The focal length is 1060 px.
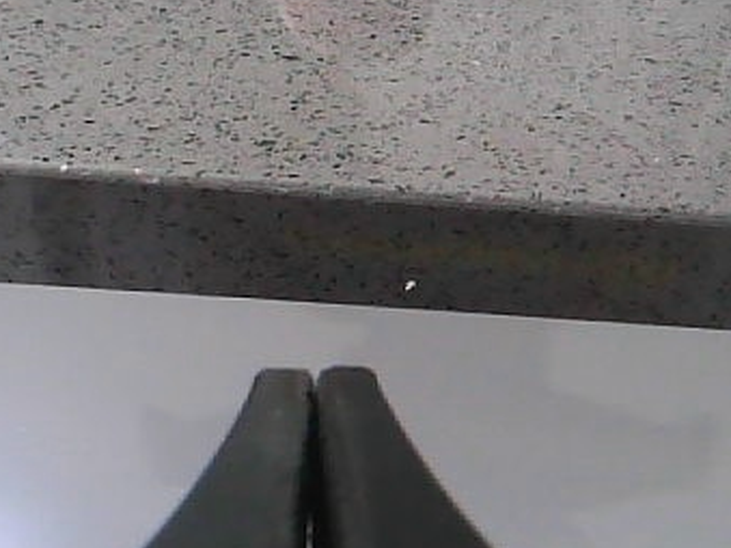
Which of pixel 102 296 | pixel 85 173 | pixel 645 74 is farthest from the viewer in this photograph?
pixel 645 74

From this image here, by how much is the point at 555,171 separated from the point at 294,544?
0.221m

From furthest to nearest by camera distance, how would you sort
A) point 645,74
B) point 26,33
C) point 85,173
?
point 645,74 → point 26,33 → point 85,173

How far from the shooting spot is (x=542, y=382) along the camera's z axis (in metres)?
0.286

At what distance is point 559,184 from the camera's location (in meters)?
0.287

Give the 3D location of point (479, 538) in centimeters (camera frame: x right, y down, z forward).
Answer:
(0.9, 2.0, 8.5)

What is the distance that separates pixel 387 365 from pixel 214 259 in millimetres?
54

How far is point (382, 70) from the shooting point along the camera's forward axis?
0.321m

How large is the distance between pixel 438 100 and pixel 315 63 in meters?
0.039

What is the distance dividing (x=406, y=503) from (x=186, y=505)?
0.059 feet

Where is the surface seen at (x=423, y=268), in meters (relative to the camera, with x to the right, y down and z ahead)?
(0.016, -0.001, 0.288)

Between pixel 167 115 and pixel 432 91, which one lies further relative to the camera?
pixel 432 91

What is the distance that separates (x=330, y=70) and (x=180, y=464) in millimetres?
125

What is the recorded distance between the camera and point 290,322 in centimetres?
29.0

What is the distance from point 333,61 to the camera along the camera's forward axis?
320mm

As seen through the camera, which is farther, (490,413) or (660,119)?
(660,119)

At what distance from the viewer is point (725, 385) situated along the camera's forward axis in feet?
0.959

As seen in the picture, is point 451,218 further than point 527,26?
No

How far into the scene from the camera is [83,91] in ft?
0.945

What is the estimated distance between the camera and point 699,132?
318 mm

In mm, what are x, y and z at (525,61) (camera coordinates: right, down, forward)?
(51, -68, 338)

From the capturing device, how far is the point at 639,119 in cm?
31.9

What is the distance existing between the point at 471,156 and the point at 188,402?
0.101 m
